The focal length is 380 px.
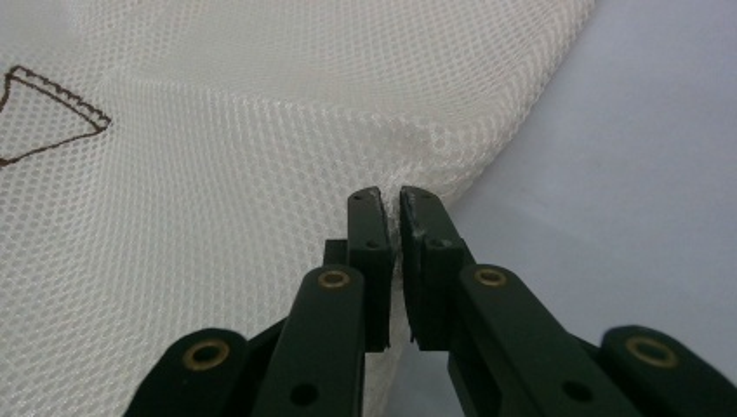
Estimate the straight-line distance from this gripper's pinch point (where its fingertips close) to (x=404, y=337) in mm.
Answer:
30

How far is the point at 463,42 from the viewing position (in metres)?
0.162

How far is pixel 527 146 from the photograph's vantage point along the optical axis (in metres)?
0.136

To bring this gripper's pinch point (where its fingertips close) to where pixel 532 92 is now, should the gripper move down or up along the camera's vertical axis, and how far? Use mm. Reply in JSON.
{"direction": "up", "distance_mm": 47}

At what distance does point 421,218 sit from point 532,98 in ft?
0.266

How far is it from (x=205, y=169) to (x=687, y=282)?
0.169 m

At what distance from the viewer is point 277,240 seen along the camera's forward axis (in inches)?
4.80

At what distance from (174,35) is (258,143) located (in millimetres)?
115

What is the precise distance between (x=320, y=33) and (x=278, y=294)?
131 millimetres

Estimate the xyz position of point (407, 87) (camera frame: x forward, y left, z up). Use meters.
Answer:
(0.155, -0.016, 0.050)

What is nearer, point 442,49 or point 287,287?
point 287,287

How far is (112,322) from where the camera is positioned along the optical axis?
132 millimetres

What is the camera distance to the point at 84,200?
0.168 meters

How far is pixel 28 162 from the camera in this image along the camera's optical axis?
0.559 ft

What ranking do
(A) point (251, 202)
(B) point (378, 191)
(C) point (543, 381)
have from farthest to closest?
(A) point (251, 202) → (B) point (378, 191) → (C) point (543, 381)

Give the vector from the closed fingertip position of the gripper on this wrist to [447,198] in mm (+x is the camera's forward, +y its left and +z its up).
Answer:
(1, -15, 9)

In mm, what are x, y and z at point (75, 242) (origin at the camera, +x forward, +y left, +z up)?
(160, 125, -15)

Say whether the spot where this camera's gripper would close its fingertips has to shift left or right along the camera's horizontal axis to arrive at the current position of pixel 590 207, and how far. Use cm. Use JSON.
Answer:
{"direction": "right", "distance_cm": 6.4}

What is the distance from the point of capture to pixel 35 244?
15.7 centimetres

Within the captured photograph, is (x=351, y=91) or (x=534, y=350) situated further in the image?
(x=351, y=91)

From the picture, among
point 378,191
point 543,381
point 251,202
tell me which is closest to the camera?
point 543,381

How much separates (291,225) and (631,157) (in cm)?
11.7

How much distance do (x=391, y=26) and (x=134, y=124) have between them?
0.130m

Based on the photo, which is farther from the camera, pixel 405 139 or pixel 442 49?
pixel 442 49

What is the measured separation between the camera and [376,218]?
86 millimetres

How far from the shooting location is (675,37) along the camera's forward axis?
0.467ft

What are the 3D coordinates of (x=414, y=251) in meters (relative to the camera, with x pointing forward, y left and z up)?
(0.078, -0.010, -0.009)
